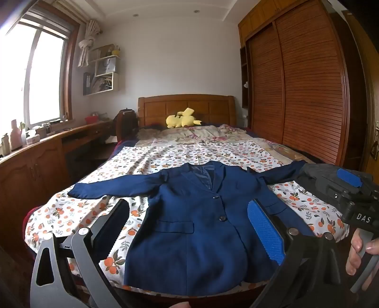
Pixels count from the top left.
camera-nearest of the flowered bedsheet seen at (78, 213) and pixel (141, 148): The flowered bedsheet seen at (78, 213)
depth at the louvred wardrobe seen at (296, 95): 88.9 cm
dist the wooden headboard seen at (186, 104) to the louvred wardrobe seen at (296, 95): 151.4 cm
3D distance between the flowered bedsheet seen at (78, 213) and the navy blue blazer seen at (190, 232): 41.3 cm
